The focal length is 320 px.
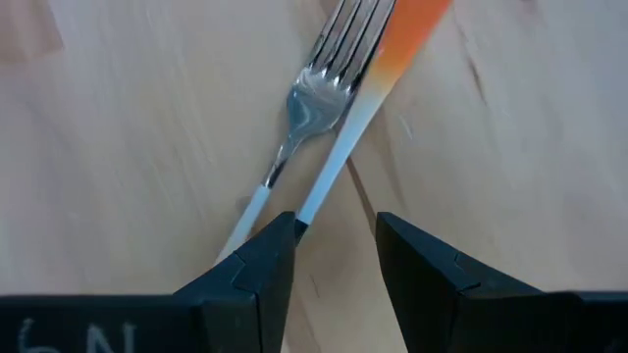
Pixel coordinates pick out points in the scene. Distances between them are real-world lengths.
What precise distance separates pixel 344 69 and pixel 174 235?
8.6 cm

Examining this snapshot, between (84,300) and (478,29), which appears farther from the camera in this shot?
(478,29)

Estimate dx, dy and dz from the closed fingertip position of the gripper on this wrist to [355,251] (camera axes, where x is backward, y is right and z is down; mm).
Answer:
(-4, 5, 9)

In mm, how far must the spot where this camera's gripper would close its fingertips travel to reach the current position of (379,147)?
31

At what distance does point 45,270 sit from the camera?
11.7 cm

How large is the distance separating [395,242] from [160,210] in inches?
3.29

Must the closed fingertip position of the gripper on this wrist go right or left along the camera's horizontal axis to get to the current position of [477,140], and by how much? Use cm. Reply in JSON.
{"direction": "right", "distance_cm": 4.8}

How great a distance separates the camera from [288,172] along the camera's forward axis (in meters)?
0.115

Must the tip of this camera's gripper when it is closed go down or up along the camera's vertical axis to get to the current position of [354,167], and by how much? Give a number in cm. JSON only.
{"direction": "up", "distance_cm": 2.1}

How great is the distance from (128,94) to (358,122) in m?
0.086

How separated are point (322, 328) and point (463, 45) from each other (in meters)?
0.114

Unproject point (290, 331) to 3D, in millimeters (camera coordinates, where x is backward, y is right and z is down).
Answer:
(-114, -8, 56)

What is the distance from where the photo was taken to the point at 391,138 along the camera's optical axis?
0.114 metres

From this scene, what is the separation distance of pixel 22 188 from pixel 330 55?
125 millimetres

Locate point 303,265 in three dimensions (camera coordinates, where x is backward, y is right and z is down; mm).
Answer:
(-114, -3, 33)

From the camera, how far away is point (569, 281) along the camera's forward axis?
0.111 m

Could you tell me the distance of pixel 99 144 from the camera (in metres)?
0.117

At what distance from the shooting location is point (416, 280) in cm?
7.8

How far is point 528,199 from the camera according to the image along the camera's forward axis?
0.368 feet

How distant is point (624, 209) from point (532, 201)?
0.032 meters

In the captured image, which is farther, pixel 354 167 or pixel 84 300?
pixel 354 167

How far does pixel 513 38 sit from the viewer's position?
0.114 meters

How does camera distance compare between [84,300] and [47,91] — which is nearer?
[84,300]

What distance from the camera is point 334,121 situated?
4.48 inches

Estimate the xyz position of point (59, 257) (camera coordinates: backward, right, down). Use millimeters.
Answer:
(-117, -94, 31)
